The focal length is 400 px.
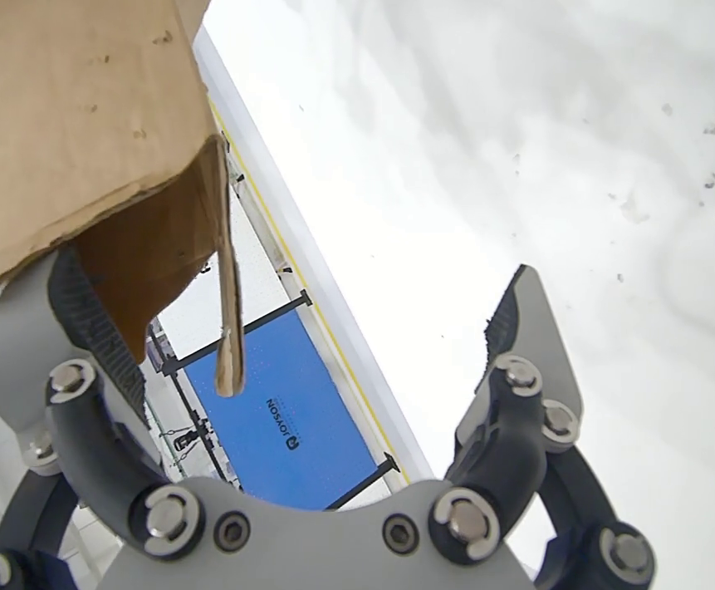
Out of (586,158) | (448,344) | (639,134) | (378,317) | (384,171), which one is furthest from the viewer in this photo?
(378,317)

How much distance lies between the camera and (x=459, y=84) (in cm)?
24.0

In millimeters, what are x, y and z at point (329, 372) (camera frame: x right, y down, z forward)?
(-213, 577, 3034)

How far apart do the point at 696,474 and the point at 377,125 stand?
30.8 centimetres

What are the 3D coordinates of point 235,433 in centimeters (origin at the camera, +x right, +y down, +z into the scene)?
(-84.5, 95.9, 276.9)

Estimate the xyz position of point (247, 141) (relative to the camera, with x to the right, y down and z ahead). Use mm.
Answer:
(-754, -1050, 2591)

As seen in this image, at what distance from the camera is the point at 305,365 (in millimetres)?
2998

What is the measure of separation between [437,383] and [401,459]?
2555 mm

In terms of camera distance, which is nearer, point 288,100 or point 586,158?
point 586,158

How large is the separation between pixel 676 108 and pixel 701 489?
21.1 centimetres

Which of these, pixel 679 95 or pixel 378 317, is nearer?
pixel 679 95

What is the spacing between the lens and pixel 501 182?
25.2cm

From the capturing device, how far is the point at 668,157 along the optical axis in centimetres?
17.3

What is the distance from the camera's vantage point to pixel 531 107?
21.1 centimetres

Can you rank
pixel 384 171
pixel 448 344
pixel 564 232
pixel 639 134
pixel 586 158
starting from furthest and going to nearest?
pixel 448 344 → pixel 384 171 → pixel 564 232 → pixel 586 158 → pixel 639 134

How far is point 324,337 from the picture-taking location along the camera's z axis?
3068 mm

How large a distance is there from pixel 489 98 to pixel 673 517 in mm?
282

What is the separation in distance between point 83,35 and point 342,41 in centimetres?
24.0

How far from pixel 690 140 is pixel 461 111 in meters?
0.123

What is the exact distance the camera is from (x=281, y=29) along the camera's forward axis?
0.364m

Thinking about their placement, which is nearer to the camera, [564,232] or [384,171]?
[564,232]

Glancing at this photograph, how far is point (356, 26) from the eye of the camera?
282 mm

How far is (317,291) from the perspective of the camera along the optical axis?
108.36 inches
